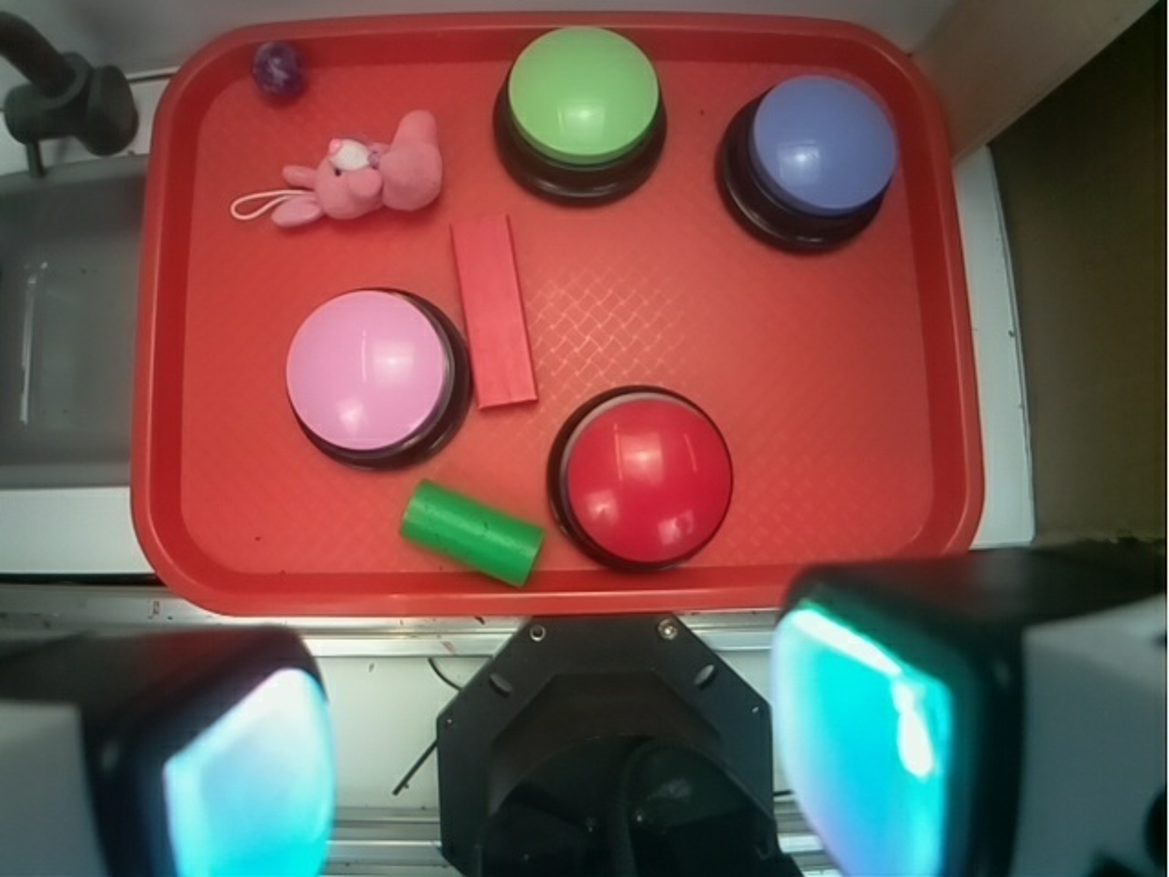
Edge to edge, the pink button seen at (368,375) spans 2.8 inches.
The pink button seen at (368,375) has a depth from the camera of 10.3 inches.
